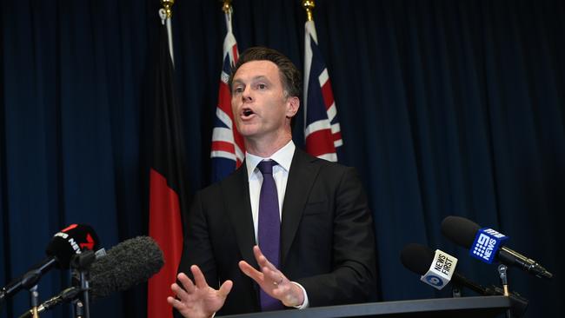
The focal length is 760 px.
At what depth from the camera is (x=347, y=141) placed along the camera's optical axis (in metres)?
5.07

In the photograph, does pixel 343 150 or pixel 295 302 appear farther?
pixel 343 150

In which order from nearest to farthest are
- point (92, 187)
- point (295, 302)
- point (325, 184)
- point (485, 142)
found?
point (295, 302) < point (325, 184) < point (92, 187) < point (485, 142)

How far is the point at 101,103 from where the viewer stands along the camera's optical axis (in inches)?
176

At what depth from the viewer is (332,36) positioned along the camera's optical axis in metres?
5.16

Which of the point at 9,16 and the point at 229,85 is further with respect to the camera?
the point at 9,16

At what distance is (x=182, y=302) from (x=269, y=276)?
0.28 metres

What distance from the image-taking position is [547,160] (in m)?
5.37

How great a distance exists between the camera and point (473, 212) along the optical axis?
5219 millimetres

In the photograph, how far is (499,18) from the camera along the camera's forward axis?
5516 millimetres

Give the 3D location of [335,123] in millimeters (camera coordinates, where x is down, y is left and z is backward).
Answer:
(-226, -343, -4840)

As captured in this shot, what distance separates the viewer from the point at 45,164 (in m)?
4.28

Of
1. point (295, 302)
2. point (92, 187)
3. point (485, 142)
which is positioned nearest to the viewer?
point (295, 302)

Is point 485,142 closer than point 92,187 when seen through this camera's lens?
No

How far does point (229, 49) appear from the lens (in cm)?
471

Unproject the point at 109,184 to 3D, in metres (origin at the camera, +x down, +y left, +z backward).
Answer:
(0.15, 1.00, -4.39)

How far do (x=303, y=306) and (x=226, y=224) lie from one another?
70 cm

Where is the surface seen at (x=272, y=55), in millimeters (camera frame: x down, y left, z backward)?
(-470, 45, -3420)

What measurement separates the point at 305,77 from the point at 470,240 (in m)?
2.69

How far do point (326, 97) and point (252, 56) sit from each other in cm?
152

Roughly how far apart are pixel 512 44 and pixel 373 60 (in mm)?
1100

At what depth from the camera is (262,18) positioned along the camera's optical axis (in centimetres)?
509

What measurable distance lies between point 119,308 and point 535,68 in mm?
3392
